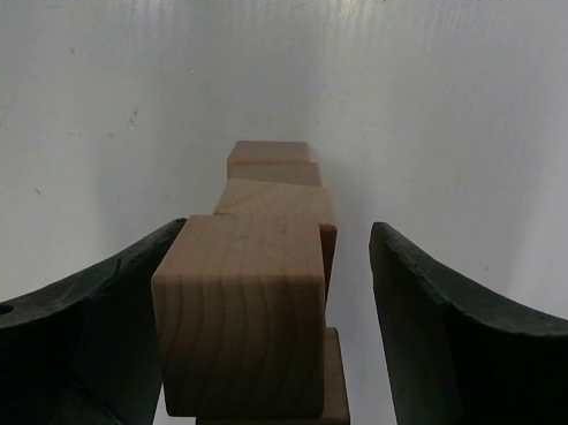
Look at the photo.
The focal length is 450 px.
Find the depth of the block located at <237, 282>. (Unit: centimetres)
7.7 cm.
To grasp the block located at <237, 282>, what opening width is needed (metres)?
0.029 m.
